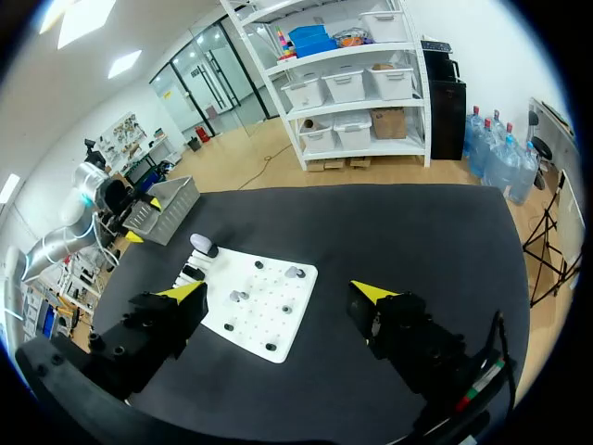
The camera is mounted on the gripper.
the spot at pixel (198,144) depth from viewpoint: 4.02 m.
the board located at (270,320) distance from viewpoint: 0.26 m.
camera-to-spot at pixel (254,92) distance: 3.07 m.
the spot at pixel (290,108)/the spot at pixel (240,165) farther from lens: The spot at pixel (240,165).
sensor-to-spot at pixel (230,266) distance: 0.36 m.
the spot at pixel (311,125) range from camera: 1.43 m.
